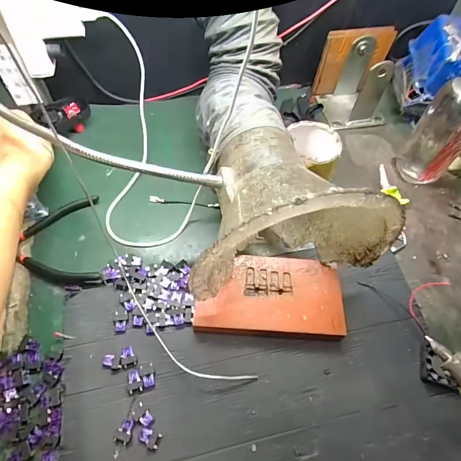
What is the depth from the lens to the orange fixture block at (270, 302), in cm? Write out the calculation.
Edges: (194, 304), (344, 312)
Real size across the line of sight ~ 17.9 cm
Size in pixels = sqrt((344 - 194)**2 + (312 - 304)**2) = 150 px
Focal length ~ 340 px
Depth = focal length * real size / size in pixels = 340 * 17.9 / 150 = 40.6 cm
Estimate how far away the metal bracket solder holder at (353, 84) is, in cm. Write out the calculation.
Edges: (353, 29), (353, 128)
Real size across the line of sight ~ 16.6 cm
Size in pixels = 128 - 29 = 99 px
Depth = focal length * real size / size in pixels = 340 * 16.6 / 99 = 57.0 cm
